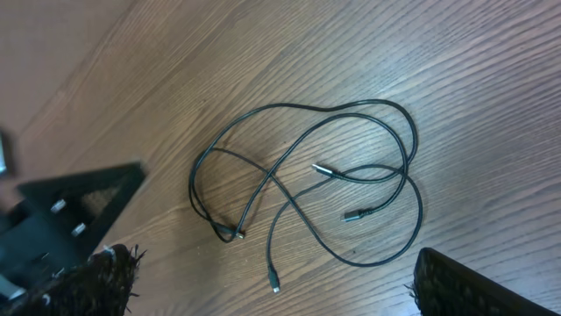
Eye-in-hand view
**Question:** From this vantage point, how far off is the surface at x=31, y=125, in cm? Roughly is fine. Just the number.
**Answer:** 72

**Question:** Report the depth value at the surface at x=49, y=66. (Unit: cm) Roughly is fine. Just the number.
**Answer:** 59

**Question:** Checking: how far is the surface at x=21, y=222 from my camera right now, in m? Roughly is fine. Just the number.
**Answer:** 0.19

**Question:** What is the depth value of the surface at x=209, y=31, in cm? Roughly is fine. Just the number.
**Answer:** 46

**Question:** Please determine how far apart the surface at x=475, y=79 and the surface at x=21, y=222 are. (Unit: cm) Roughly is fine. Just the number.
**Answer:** 42

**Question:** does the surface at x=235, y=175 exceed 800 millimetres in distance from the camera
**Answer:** nope

